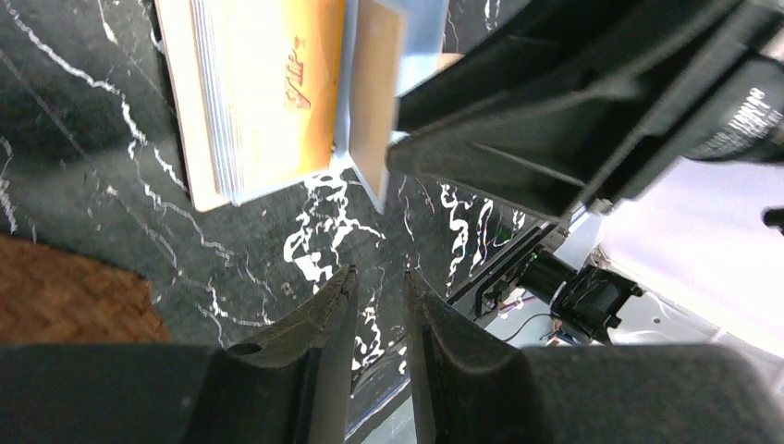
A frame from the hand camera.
Need depth of the brown woven tray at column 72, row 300 from the camera. No need to be exact. -> Roughly 143 millimeters.
To grab the brown woven tray, do I steer left or right? -> Hmm, left.
